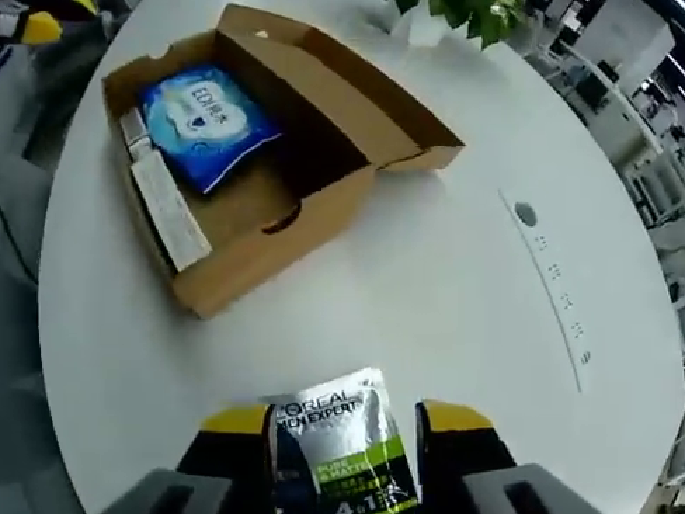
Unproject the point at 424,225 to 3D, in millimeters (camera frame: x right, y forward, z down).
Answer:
(84, 295, -33)

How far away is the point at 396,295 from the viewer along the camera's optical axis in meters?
0.258

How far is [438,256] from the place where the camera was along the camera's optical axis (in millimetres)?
283

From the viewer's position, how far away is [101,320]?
195 millimetres

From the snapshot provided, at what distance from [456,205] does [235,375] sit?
0.284 metres

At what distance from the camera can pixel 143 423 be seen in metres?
0.171

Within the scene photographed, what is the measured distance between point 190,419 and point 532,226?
0.436m

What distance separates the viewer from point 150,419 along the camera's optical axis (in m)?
0.174

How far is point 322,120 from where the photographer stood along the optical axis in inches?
8.43

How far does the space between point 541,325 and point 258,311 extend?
30.0cm

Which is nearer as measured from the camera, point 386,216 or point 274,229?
point 274,229

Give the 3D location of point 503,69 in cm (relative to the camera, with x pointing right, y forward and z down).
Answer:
(40.9, 56.6, -49.2)

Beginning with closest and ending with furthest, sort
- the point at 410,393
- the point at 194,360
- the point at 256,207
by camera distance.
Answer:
the point at 194,360 → the point at 410,393 → the point at 256,207

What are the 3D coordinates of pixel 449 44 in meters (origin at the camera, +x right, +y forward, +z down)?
(0.258, 0.550, -0.526)

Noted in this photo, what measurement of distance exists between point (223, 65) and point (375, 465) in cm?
44.7

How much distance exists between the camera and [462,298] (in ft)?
0.884

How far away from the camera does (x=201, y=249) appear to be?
175 mm

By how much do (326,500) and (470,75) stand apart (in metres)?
0.709

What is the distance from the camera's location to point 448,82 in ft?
1.462

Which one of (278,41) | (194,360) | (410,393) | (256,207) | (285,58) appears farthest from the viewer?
(278,41)

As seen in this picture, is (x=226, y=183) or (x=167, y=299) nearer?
(x=167, y=299)

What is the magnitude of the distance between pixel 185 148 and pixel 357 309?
22.5 centimetres

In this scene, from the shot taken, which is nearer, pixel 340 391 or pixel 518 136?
pixel 340 391
